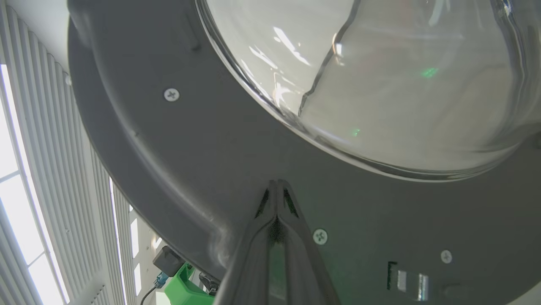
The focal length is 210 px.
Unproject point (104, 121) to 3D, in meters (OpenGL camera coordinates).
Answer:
(-0.071, 0.020, -0.087)

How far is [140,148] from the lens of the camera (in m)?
0.091

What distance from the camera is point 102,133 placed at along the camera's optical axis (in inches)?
3.44

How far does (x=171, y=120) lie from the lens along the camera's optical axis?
0.314 feet

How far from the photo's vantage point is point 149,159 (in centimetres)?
9.2

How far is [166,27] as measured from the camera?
104 millimetres

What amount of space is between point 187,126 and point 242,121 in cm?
2.6

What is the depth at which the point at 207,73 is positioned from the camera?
0.103 meters

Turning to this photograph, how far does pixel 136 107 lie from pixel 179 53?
34mm

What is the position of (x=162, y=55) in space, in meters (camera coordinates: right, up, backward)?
(-0.051, 0.054, -0.098)

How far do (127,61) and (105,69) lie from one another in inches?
0.41

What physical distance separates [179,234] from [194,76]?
0.244 ft

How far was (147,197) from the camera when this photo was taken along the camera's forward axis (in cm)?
8.9

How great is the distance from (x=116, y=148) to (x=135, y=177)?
0.015 m

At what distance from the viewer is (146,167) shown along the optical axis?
9.1 centimetres

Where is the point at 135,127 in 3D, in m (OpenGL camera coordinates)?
(-0.059, 0.018, -0.090)

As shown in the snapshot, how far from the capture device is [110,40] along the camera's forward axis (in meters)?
0.098
